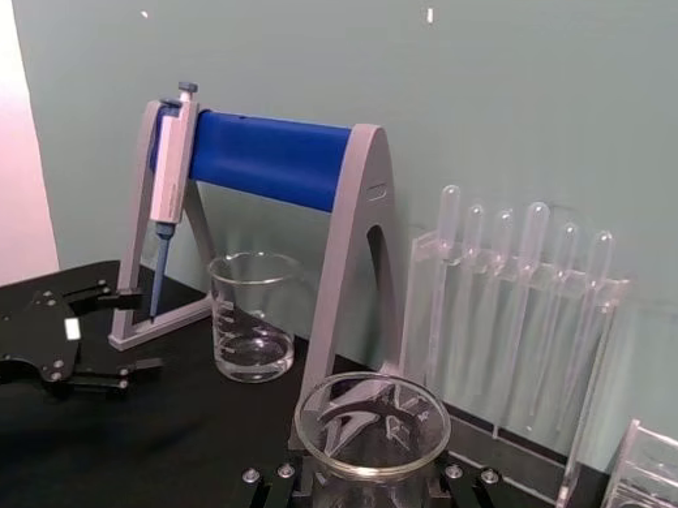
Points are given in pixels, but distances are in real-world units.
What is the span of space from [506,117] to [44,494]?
459mm

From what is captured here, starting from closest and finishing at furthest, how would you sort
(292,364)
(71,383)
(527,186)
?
(71,383) → (527,186) → (292,364)

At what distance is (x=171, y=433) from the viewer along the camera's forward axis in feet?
1.473

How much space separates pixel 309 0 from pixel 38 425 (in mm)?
468

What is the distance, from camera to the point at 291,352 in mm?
556

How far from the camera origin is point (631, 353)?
1.287 feet

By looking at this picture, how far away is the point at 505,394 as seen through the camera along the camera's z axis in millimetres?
464

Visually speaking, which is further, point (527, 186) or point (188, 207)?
point (188, 207)

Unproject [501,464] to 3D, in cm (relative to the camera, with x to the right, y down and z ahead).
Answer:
(13.7, 17.7, 42.4)

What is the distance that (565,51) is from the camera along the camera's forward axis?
14.62 inches

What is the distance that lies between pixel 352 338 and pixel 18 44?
0.786m

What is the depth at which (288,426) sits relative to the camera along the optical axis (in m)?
0.467

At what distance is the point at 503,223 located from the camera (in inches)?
14.80

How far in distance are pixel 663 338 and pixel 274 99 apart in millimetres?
431

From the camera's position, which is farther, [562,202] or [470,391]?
[470,391]

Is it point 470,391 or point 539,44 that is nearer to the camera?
point 539,44

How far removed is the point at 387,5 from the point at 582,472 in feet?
1.431

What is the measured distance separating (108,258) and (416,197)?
642mm

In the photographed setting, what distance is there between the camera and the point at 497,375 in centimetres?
46.8

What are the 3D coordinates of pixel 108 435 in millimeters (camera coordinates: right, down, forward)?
(-201, 159, 442)

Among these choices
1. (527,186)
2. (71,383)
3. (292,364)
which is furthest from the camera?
(292,364)

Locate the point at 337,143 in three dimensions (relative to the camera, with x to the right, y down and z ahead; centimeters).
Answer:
(-0.1, -8.7, 41.2)

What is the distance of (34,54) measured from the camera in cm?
88.0
